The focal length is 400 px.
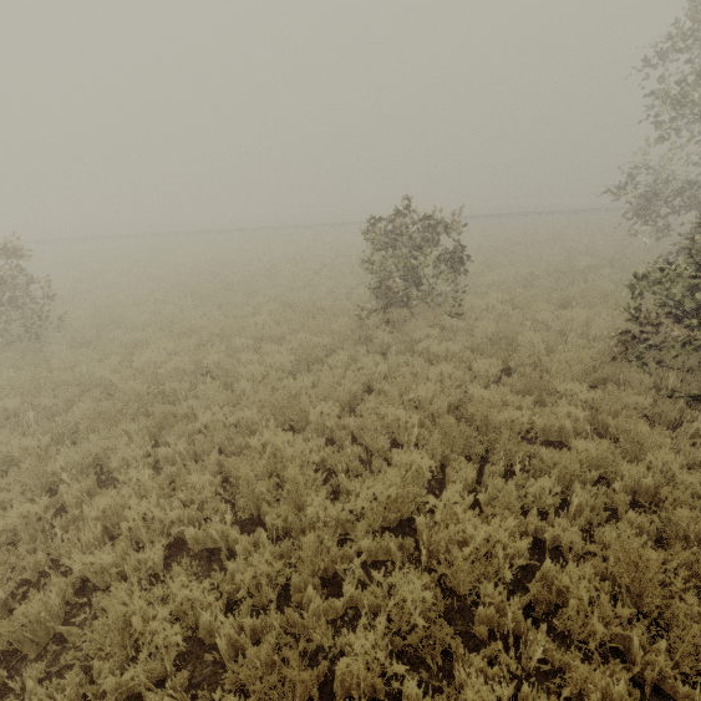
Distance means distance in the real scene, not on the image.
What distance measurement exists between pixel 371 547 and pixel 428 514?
2.41 feet

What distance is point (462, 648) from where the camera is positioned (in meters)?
3.14

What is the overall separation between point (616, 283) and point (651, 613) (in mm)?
12624

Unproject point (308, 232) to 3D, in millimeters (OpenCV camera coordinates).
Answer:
(-3389, -9586, 32822)

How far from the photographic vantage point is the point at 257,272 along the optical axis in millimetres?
18874

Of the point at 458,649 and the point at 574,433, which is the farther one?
the point at 574,433

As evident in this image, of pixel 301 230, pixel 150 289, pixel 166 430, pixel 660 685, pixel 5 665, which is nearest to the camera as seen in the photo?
pixel 660 685

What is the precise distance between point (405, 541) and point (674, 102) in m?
14.0

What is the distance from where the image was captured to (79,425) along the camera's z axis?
6.54m

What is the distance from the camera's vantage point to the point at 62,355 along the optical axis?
1013 cm

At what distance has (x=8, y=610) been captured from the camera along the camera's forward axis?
13.4 ft

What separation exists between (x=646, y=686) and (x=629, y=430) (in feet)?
12.4

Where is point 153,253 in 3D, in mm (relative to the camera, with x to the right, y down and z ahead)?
(-12414, -6120, 25792)

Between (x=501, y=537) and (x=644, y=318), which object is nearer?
(x=501, y=537)

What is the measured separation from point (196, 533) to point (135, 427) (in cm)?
282

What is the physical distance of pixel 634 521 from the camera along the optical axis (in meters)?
4.34

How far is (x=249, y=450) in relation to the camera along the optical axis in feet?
19.2

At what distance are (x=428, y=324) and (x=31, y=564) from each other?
28.0 feet

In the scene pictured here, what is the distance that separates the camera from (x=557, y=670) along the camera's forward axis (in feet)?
10.5

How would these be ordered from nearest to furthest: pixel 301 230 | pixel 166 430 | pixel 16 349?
pixel 166 430 < pixel 16 349 < pixel 301 230

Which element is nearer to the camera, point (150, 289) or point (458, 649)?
point (458, 649)

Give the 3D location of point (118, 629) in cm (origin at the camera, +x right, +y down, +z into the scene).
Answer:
(-205, 248, 352)

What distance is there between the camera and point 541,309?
10.7 meters
